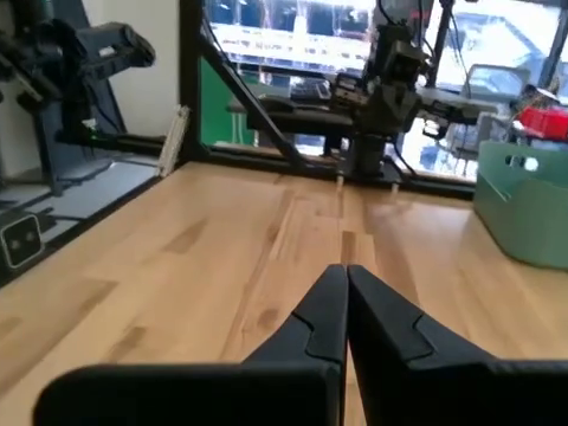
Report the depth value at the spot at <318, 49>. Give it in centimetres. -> around 354.5 cm
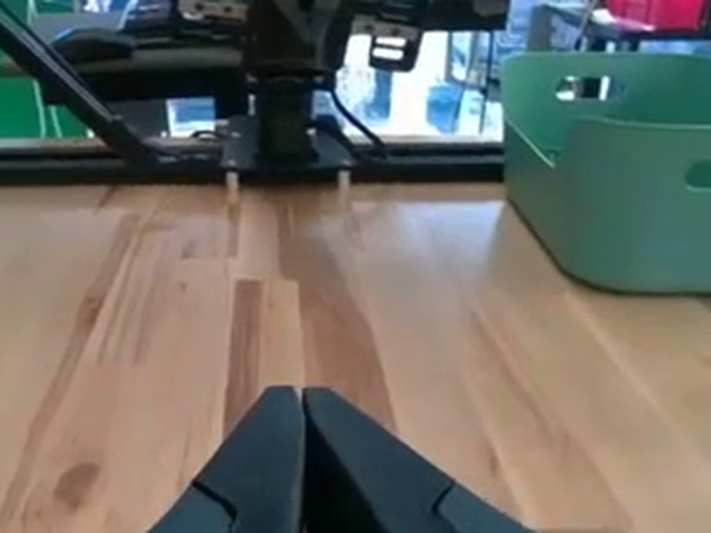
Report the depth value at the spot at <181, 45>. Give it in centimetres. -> around 109.3 cm
